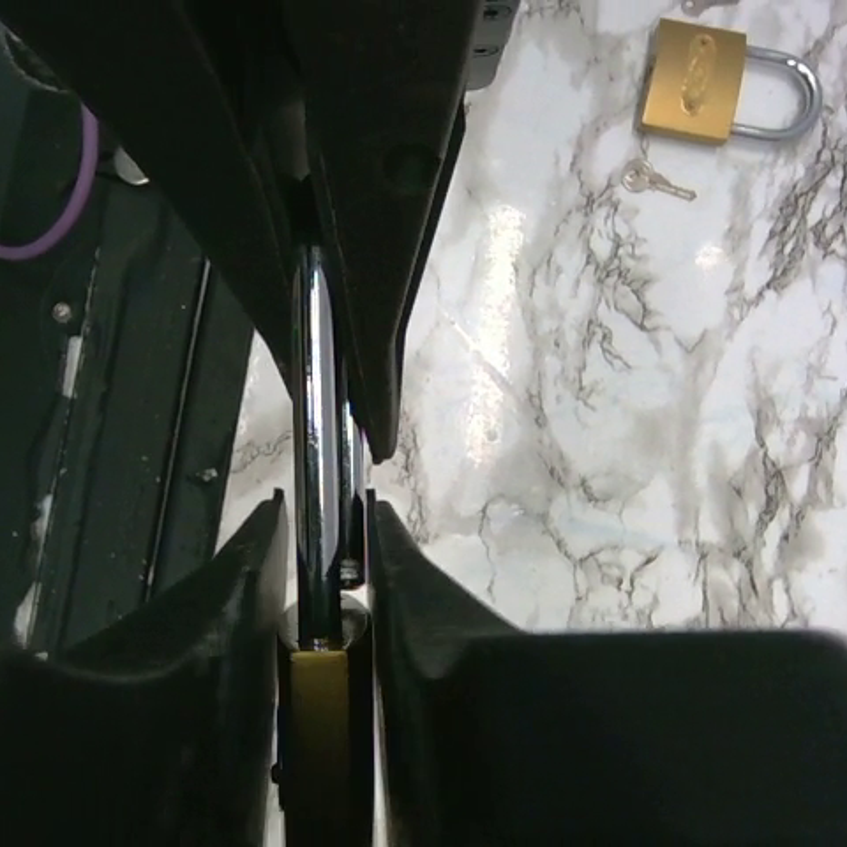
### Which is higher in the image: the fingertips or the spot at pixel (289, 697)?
the fingertips

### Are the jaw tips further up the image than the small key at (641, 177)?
no

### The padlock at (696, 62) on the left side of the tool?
no

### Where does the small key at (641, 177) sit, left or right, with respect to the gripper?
right

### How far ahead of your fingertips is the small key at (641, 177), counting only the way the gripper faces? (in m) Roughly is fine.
0.29 m

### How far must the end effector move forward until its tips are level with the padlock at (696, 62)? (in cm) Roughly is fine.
33 cm

